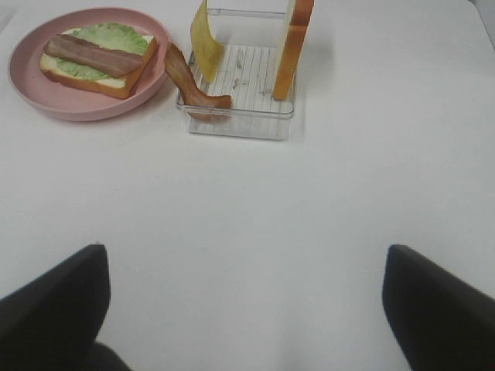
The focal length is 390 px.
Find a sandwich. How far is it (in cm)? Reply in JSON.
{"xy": [102, 58], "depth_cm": 48.1}
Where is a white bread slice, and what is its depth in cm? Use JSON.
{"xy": [286, 69], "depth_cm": 44.7}
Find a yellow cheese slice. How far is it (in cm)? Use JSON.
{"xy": [209, 50], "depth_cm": 50.6}
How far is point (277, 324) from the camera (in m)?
0.334
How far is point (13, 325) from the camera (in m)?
0.073
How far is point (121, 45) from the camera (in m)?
0.502
